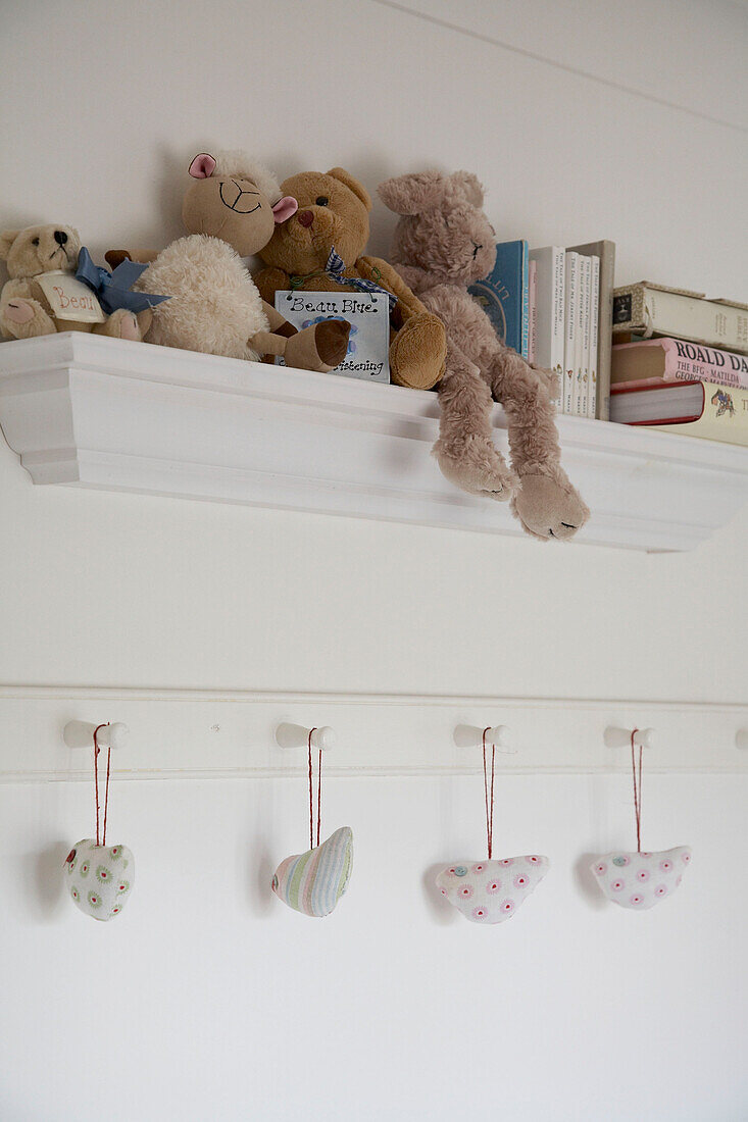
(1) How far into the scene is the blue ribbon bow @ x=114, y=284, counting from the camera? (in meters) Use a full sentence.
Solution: Measured from the camera, the blue ribbon bow @ x=114, y=284 is 1.356 meters away.
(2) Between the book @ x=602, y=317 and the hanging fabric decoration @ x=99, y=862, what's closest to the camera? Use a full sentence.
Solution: Between the hanging fabric decoration @ x=99, y=862 and the book @ x=602, y=317, the nearer to the camera turns out to be the hanging fabric decoration.
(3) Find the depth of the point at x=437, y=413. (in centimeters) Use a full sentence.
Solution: Along the camera's viewing axis, the point at x=437, y=413 is 149.2 centimeters out.
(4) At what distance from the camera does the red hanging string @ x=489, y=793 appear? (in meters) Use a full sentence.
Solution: Looking through the camera, the red hanging string @ x=489, y=793 is about 1.669 meters away.
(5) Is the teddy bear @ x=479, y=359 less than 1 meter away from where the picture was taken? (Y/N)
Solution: N
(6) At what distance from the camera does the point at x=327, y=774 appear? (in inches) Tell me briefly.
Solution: The depth of the point at x=327, y=774 is 61.4 inches.
